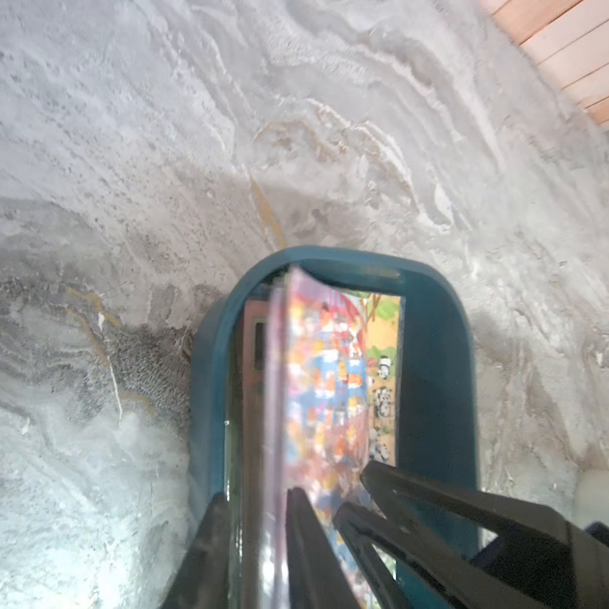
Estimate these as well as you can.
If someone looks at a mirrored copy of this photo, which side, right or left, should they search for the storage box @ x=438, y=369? Left.
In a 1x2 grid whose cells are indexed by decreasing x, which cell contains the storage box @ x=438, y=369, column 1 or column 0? Column 0.
